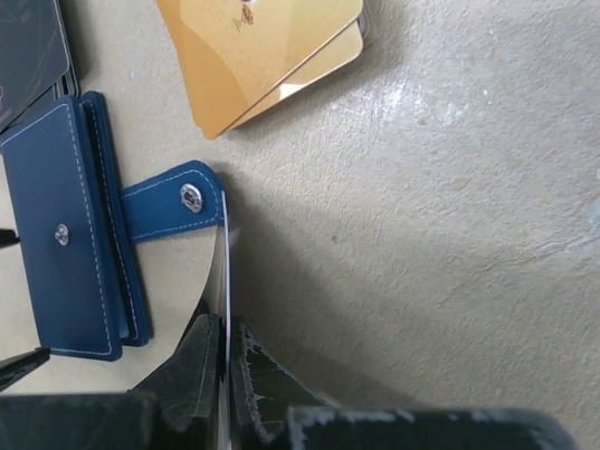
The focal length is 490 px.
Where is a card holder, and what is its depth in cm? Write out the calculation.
Pixel: (83, 220)
Opposite edges: (95, 93), (145, 343)
Apparent size = sqrt((145 - 95)**2 + (343 - 93)**2) = 255 px
Actual size ~ 10.0 cm
Depth = focal length * actual size / apparent size = 490 * 10.0 / 255 = 19.2 cm
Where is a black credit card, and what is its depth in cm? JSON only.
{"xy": [17, 48], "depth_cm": 21.1}
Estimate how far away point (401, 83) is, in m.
0.111
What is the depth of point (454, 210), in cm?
10.8
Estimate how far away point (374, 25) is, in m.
0.113
